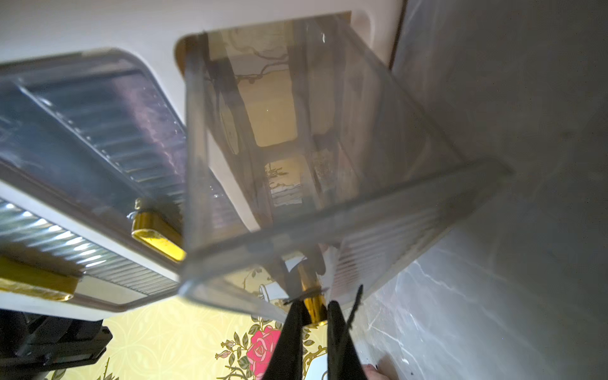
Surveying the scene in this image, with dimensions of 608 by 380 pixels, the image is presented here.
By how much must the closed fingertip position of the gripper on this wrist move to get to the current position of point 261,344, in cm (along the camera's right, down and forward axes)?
(-14.6, 38.6, 55.4)

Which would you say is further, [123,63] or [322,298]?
[322,298]

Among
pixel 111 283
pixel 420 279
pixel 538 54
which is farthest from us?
pixel 111 283

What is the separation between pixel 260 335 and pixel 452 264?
2.365 ft

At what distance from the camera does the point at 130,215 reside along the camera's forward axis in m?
0.12

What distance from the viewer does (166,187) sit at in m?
0.11

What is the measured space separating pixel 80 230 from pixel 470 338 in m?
0.19

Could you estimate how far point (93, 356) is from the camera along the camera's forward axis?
225 millimetres

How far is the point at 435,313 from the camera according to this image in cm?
11.0

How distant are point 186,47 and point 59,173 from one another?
0.08 meters

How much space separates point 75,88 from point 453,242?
14.5cm

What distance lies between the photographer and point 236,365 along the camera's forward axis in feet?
2.06

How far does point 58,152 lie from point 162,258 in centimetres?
9.3

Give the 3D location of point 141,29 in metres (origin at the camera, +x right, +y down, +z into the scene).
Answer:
(-0.045, -0.040, 0.057)

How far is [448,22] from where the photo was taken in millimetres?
64

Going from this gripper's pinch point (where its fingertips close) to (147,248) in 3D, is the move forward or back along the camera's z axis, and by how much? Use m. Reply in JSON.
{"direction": "forward", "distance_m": 0.046}

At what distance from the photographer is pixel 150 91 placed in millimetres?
75

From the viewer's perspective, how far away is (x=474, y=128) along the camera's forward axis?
65 mm

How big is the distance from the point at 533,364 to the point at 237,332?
0.76 metres

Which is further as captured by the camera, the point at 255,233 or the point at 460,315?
the point at 460,315

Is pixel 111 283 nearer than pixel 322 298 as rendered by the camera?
No

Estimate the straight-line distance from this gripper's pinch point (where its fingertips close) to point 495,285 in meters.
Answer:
0.07

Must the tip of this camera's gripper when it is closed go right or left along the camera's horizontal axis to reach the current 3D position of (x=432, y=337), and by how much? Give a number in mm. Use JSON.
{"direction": "right", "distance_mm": 67}

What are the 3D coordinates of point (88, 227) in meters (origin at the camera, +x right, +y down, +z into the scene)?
(-0.112, 0.017, 0.108)

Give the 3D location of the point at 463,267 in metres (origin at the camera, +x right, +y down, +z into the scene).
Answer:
(0.060, 0.028, 0.084)

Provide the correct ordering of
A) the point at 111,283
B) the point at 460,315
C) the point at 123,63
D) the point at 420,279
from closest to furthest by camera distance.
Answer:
the point at 123,63 → the point at 460,315 → the point at 420,279 → the point at 111,283

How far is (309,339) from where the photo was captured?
621mm
